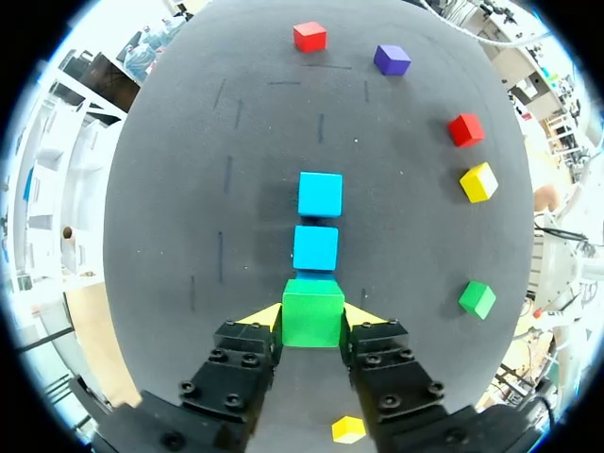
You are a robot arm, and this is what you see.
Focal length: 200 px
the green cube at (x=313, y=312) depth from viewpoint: 9.1 cm
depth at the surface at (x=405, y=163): 16.9 cm
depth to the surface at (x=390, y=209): 16.9 cm
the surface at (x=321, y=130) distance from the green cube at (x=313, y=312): 15.5 cm
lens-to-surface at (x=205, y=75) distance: 16.8 cm
